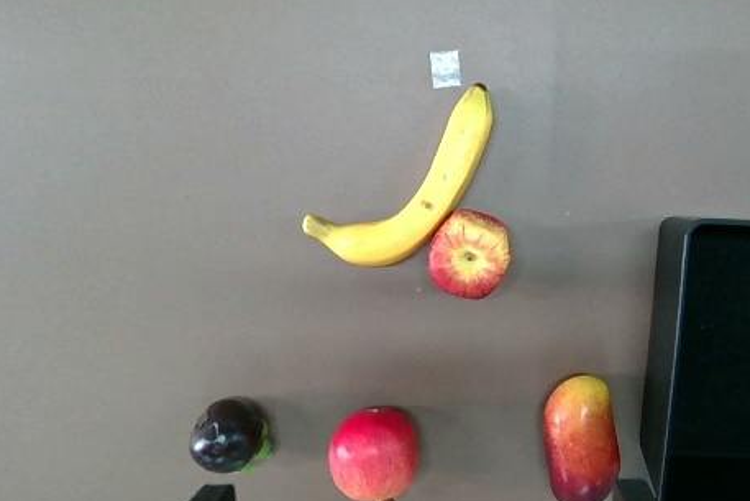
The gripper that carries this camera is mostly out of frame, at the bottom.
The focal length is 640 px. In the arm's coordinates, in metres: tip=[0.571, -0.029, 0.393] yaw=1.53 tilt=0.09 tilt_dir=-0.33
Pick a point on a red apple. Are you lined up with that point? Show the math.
Red apple: pixel (468, 253)
Where the gripper would land: (467, 258)
Error right in the picture: about 0.001 m
Error up in the picture: about 0.003 m
Picture right, in the arm's axes = (cos(yaw), sin(yaw)) = (cos(1.53), sin(1.53)) = (0.041, 0.999)
Picture up, in the arm's axes = (-sin(yaw), cos(yaw)) = (-0.999, 0.041)
Move = error right * picture right + error up * picture up = 0.001 * (0.041, 0.999) + 0.003 * (-0.999, 0.041) = (-0.003, 0.001) m
Target = tip + move = (0.571, -0.029) + (-0.003, 0.001) = (0.568, -0.028) m
Distance to move = sqrt((-0.003)^2 + 0.001^2) = 0.003 m
Lined up (within 0.02 m)? 0.003 < 0.02, so yes
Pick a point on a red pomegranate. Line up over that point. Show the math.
Red pomegranate: pixel (375, 454)
Where the gripper would land: (467, 258)
Error right in the picture: about -0.079 m
Error up in the picture: about -0.163 m
Picture right, in the arm's axes = (cos(yaw), sin(yaw)) = (cos(1.53), sin(1.53)) = (0.041, 0.999)
Picture up, in the arm's axes = (-sin(yaw), cos(yaw)) = (-0.999, 0.041)
Move = error right * picture right + error up * picture up = -0.079 * (0.041, 0.999) + (-0.163) * (-0.999, 0.041) = (0.160, -0.086) m
Target = tip + move = (0.571, -0.029) + (0.160, -0.086) = (0.731, -0.115) m
Distance to move = sqrt(0.160^2 + (-0.086)^2) = 0.182 m
Lined up before moving (within 0.02 m)? 0.182 >= 0.02, so no
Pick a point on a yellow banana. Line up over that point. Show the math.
Yellow banana: pixel (417, 199)
Where the gripper would land: (467, 258)
Error right in the picture: about -0.041 m
Error up in the picture: about 0.043 m
Picture right, in the arm's axes = (cos(yaw), sin(yaw)) = (cos(1.53), sin(1.53)) = (0.041, 0.999)
Picture up, in the arm's axes = (-sin(yaw), cos(yaw)) = (-0.999, 0.041)
Move = error right * picture right + error up * picture up = -0.041 * (0.041, 0.999) + 0.043 * (-0.999, 0.041) = (-0.045, -0.039) m
Target = tip + move = (0.571, -0.029) + (-0.045, -0.039) = (0.526, -0.068) m
Distance to move = sqrt((-0.045)^2 + (-0.039)^2) = 0.060 m
Lined up before moving (within 0.02 m)? 0.060 >= 0.02, so no
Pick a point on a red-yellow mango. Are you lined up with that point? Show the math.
Red-yellow mango: pixel (580, 439)
Where the gripper would land: (467, 258)
Error right in the picture: about 0.090 m
Error up in the picture: about -0.155 m
Picture right, in the arm's axes = (cos(yaw), sin(yaw)) = (cos(1.53), sin(1.53)) = (0.041, 0.999)
Picture up, in the arm's axes = (-sin(yaw), cos(yaw)) = (-0.999, 0.041)
Move = error right * picture right + error up * picture up = 0.090 * (0.041, 0.999) + (-0.155) * (-0.999, 0.041) = (0.159, 0.084) m
Target = tip + move = (0.571, -0.029) + (0.159, 0.084) = (0.730, 0.055) m
Distance to move = sqrt(0.159^2 + 0.084^2) = 0.180 m
Lined up (within 0.02 m)? 0.180 >= 0.02, so no
